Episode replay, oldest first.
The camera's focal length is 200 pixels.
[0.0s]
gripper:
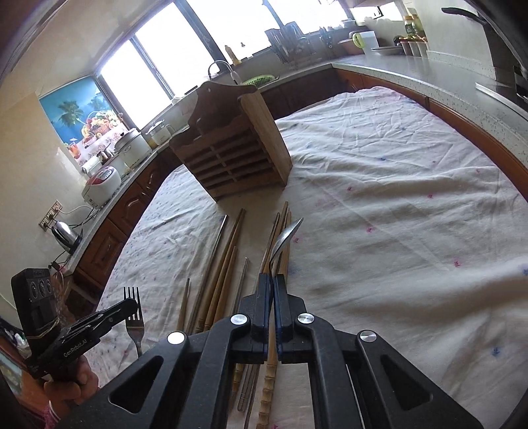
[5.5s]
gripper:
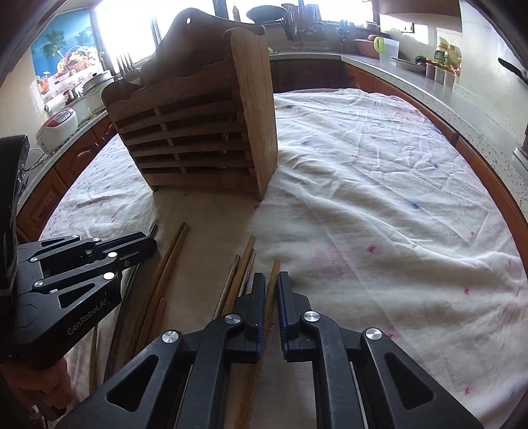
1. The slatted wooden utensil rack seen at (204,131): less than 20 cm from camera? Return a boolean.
true
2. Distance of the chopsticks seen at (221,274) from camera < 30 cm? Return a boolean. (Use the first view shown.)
true
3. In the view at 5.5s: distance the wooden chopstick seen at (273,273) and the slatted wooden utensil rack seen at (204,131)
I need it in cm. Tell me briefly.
Roughly 10.6 cm.
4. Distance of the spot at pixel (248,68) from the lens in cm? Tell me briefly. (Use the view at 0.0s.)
It's 125.1 cm away.
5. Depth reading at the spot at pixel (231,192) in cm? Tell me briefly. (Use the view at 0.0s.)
The depth is 31.3 cm.
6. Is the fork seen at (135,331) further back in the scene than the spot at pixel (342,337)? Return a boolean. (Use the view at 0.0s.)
true
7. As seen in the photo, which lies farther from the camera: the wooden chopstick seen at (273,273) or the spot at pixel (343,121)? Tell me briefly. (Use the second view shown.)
The spot at pixel (343,121) is farther.
